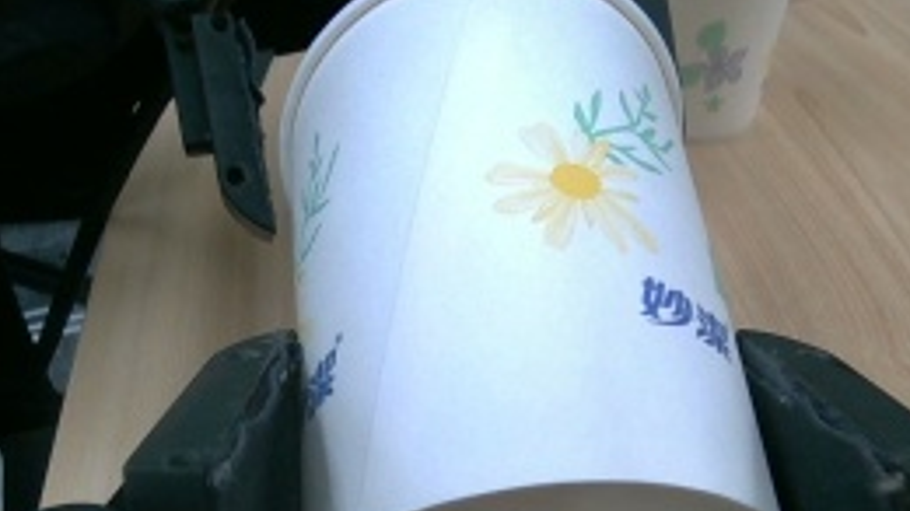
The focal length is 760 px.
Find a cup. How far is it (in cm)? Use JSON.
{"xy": [519, 278], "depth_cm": 7.6}
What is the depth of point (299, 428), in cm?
8.7
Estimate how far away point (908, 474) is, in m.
0.06
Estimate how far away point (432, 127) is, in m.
0.09
